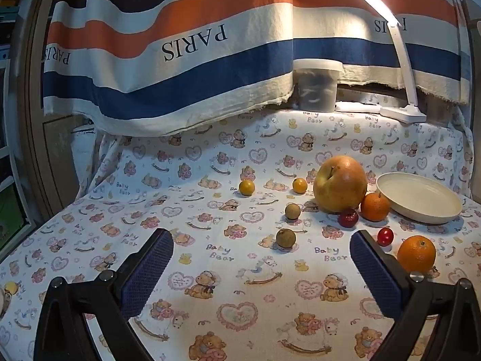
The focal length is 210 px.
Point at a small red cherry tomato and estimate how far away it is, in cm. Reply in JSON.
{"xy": [385, 236], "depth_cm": 22.4}
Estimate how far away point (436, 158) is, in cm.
38.4
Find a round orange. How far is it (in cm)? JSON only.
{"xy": [416, 254], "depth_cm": 16.3}
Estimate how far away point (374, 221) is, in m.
0.282
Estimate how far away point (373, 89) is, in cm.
47.5
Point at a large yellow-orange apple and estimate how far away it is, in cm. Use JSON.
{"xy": [340, 185], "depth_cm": 27.2}
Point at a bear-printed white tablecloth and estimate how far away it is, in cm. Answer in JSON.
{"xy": [233, 314], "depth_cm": 15.3}
